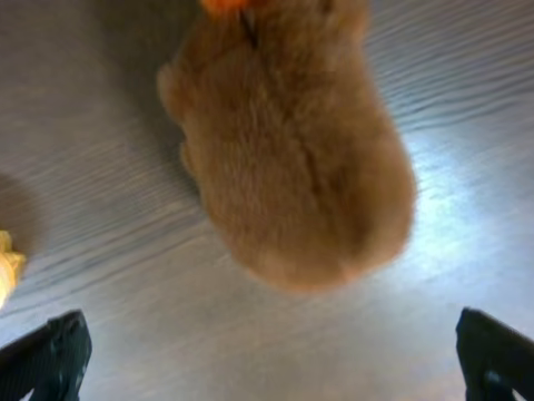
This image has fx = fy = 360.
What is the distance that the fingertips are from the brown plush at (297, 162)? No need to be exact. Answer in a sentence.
Distance from the claw tips to the brown plush at (297, 162) is estimated at 5 centimetres.

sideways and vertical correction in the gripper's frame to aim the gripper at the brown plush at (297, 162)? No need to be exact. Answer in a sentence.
The alignment correction needed for the brown plush at (297, 162) in gripper coordinates is 1 centimetre right and 4 centimetres up.

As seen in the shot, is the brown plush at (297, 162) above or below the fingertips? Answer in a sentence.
The brown plush at (297, 162) appears above the fingertips in the shot.

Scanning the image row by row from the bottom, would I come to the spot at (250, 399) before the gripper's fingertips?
Yes.

